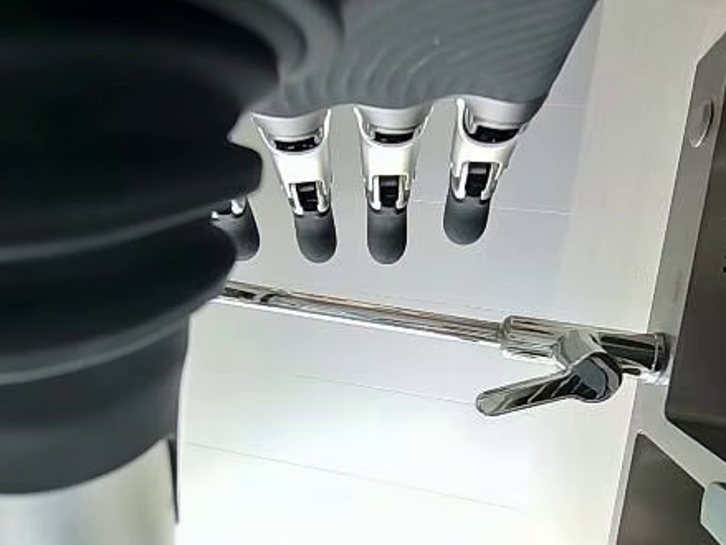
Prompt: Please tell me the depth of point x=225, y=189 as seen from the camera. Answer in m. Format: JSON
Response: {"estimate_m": 0.070}

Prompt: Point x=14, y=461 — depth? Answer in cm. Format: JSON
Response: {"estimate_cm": 6.2}

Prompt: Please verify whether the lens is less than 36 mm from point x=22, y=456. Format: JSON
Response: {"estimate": false}

